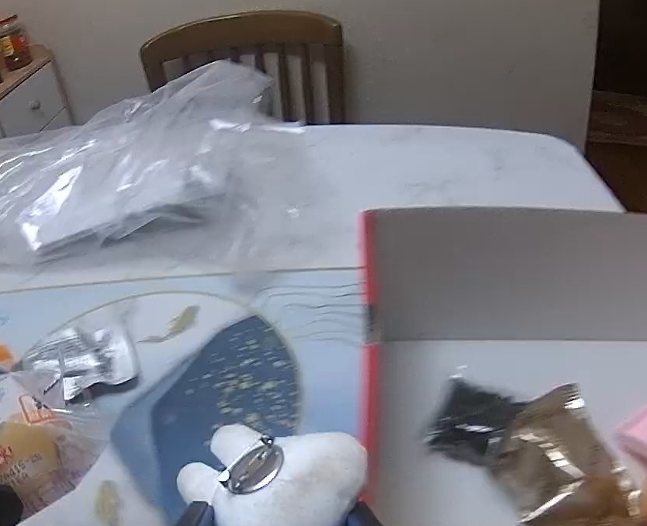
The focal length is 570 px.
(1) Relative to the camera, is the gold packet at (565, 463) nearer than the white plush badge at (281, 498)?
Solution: no
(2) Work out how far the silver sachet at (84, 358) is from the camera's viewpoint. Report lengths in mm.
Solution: 397 mm
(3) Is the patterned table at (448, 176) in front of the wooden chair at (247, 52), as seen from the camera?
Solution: yes
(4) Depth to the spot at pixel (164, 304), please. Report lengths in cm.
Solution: 46.5 cm
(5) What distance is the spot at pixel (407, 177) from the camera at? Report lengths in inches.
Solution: 23.7 in
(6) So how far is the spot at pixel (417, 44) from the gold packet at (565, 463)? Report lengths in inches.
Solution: 45.8 in
